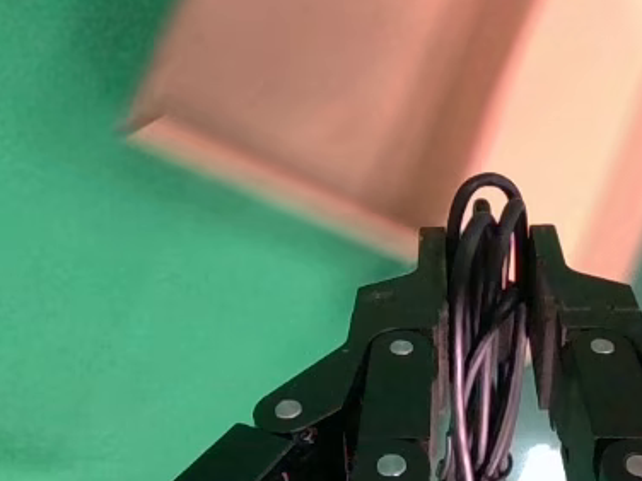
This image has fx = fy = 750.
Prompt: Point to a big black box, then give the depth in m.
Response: Not in view.

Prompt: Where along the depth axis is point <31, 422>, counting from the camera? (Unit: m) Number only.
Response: 0.409

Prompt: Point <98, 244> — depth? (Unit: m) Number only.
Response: 0.407

